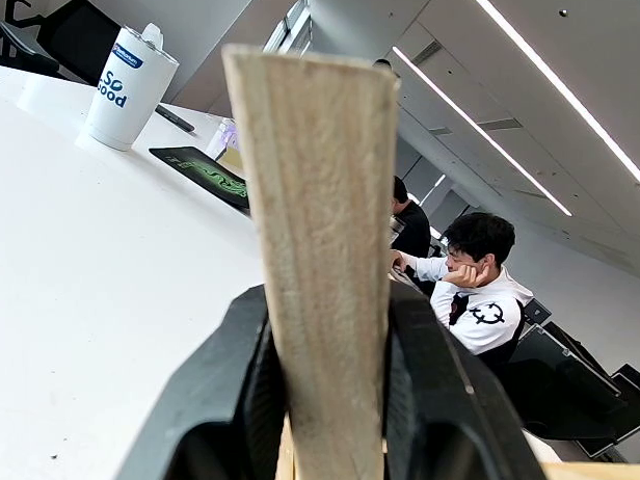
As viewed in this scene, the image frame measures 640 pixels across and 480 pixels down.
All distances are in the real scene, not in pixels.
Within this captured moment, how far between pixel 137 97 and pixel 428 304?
584mm

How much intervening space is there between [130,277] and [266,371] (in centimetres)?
29.0

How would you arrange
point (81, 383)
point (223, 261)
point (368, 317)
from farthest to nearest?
point (223, 261) > point (81, 383) > point (368, 317)

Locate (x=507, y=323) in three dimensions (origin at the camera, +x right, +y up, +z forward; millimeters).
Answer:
(627, -280, 1019)

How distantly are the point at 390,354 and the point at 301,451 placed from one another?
0.110ft

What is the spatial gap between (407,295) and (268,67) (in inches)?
2.15

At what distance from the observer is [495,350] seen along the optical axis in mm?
1060

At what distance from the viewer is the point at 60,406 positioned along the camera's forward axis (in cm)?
17.3

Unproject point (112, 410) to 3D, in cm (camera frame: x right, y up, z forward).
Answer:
(-12.6, -10.4, 18.7)

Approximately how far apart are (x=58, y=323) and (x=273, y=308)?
9.16 inches

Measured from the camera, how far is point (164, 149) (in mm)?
703

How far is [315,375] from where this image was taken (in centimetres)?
6.5

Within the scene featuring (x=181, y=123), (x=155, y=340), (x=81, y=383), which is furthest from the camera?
(x=181, y=123)

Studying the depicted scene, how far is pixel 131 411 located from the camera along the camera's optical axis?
0.19m

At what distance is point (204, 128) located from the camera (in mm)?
1189

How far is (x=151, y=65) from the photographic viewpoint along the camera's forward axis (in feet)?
1.64

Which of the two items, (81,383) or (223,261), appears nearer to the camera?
(81,383)

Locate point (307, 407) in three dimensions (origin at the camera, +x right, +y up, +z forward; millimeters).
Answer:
(-3, -37, 67)

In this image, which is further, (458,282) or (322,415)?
(458,282)

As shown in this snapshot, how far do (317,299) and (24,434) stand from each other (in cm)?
19.4

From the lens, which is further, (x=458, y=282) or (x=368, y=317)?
(x=458, y=282)

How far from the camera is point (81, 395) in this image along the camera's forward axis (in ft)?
0.61

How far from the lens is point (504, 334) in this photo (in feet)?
3.34
